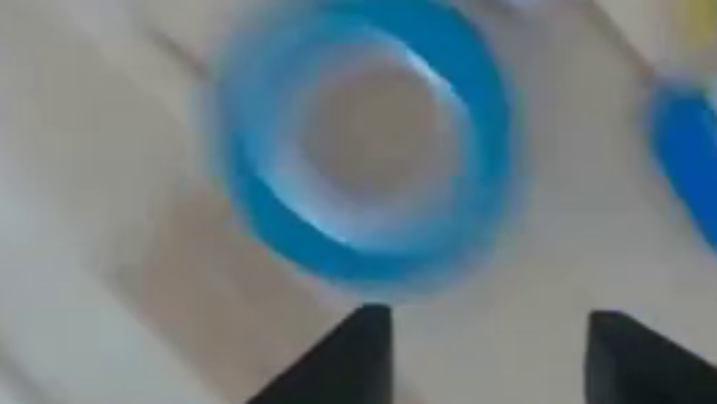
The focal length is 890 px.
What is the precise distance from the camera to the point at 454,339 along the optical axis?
0.215m

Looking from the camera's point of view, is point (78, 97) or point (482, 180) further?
point (78, 97)

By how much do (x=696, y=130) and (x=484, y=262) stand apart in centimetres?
5.8

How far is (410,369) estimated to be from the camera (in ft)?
0.720

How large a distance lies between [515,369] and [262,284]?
0.212 feet

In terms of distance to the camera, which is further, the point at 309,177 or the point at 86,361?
the point at 86,361

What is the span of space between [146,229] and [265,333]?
39mm

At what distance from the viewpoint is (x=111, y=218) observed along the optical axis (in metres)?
0.221

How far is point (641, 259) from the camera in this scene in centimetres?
20.1

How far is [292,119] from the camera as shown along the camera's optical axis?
0.206m

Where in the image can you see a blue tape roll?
(358, 136)

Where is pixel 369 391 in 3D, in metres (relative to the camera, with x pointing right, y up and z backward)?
(0.001, -0.018, -0.083)

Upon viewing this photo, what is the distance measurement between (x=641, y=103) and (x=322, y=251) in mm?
76

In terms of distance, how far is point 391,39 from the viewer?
0.577 ft

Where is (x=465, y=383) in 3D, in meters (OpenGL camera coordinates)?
(0.027, -0.044, -0.218)

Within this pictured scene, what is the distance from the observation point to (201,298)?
223mm

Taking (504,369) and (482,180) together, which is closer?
(482,180)

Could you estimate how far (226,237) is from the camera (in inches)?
8.56
